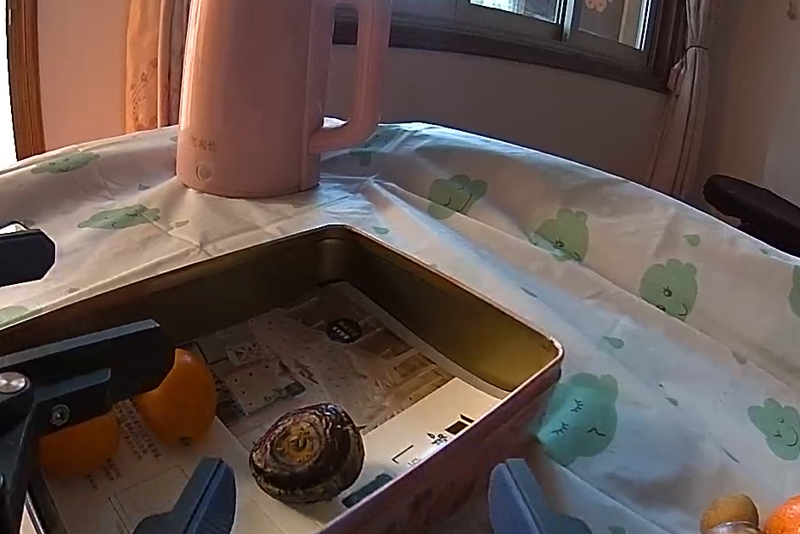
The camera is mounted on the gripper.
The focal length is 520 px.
**Which side of the small brown round fruit at column 733, row 508, left or right in the image, would need padding to protect it from a sideways knock against the larger round brown fruit at column 308, row 453?**
Left

**Tap the larger round brown fruit at column 308, row 453 on its left side, camera view. Does the larger round brown fruit at column 308, row 453 end up closer or farther, relative to the small brown round fruit at column 733, row 508?**
Closer

